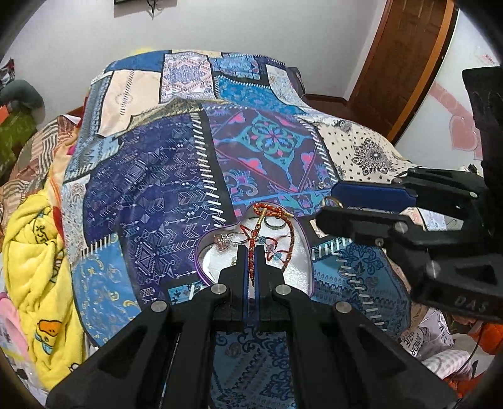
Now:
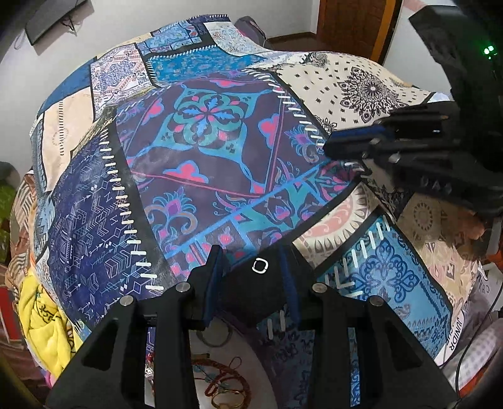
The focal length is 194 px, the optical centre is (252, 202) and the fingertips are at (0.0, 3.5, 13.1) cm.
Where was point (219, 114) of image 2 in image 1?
[280, 139]
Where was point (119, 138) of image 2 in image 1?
[210, 124]
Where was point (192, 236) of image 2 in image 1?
[253, 198]
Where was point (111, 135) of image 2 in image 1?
[202, 119]
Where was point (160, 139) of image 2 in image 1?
[240, 138]
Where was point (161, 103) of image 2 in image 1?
[242, 116]
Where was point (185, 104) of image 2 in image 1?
[260, 125]
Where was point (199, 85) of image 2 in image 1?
[268, 116]
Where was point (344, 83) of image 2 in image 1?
[357, 147]
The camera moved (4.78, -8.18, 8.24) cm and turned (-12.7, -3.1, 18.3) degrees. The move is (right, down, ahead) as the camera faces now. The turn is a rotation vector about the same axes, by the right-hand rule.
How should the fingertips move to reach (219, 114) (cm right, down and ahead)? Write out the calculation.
Same point in image 1: (280, 139)
Lens distortion: too large to triangulate
Estimated depth ≈ 17.5 cm
Right of the camera ≈ -3.3 cm
Down from the camera ≈ -8.7 cm
Offset = (right, down, depth) - fingertips = (-3.3, -8.7, 17.5) - (0.0, 3.5, 13.1) = (-3.3, -12.2, 4.4) cm
Would the fingertips close on that exact spot? no
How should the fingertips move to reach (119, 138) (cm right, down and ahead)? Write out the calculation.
Same point in image 1: (210, 124)
Lens distortion: too large to triangulate
Estimated depth ≈ 16.2 cm
Right of the camera ≈ -14.1 cm
Down from the camera ≈ -6.8 cm
Offset = (right, down, depth) - fingertips = (-14.1, -6.8, 16.2) - (0.0, 3.5, 13.1) = (-14.1, -10.3, 3.1) cm
Would the fingertips close on that exact spot? no
